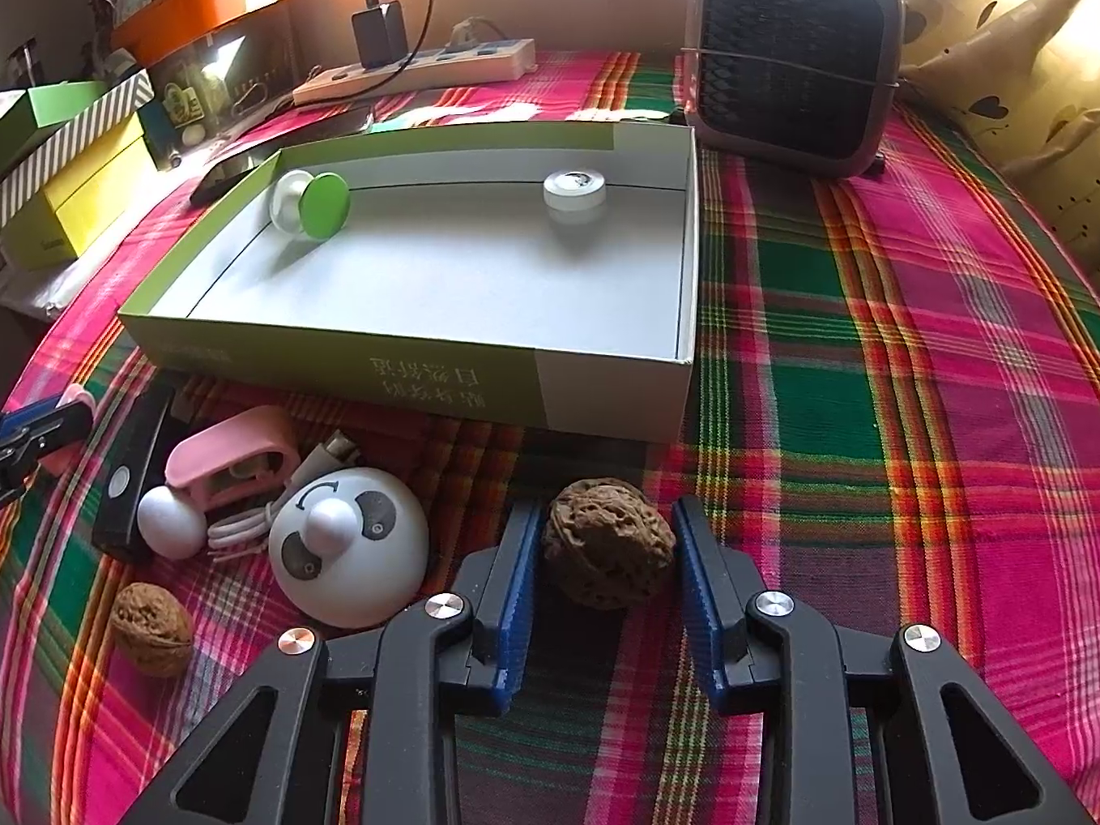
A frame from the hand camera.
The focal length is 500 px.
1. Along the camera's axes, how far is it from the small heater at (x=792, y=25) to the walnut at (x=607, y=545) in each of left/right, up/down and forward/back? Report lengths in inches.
3.7 inches to the left, then 8.4 inches down, then 3.5 inches back
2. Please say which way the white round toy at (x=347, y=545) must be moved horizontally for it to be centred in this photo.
right
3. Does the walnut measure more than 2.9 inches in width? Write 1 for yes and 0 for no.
0
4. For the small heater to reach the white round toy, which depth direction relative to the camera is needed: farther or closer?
closer
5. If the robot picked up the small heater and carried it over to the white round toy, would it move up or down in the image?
down
